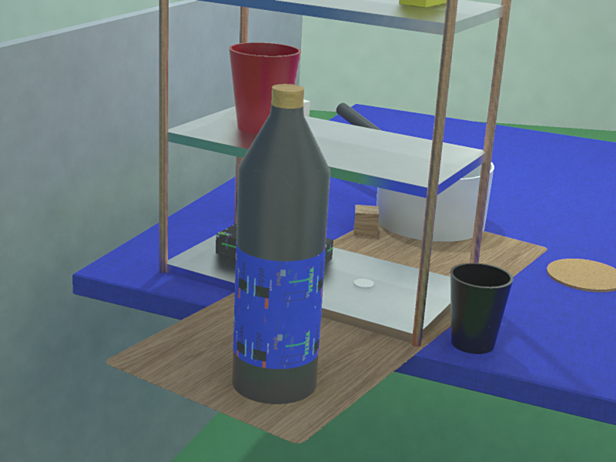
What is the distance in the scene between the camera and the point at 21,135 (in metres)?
1.342

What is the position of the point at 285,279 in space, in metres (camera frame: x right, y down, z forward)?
(-0.022, 0.046, 0.946)

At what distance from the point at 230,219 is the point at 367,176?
0.419m

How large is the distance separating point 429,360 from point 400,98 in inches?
141.67

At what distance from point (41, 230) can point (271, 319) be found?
584 millimetres

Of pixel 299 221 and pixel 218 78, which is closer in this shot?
pixel 299 221

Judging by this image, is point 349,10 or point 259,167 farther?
point 349,10

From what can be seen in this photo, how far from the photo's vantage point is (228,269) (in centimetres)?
127.0

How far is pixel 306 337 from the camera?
0.981 m

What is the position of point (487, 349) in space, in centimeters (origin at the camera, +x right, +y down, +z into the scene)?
(20.1, 13.3, 111.9)

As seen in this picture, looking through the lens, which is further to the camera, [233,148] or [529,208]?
[529,208]

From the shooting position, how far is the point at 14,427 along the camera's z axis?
145.2 centimetres

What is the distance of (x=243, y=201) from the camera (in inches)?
36.94

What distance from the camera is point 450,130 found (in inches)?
79.44

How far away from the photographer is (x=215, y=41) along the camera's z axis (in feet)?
5.964

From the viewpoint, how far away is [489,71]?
4.541m

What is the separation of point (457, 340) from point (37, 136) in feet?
2.131
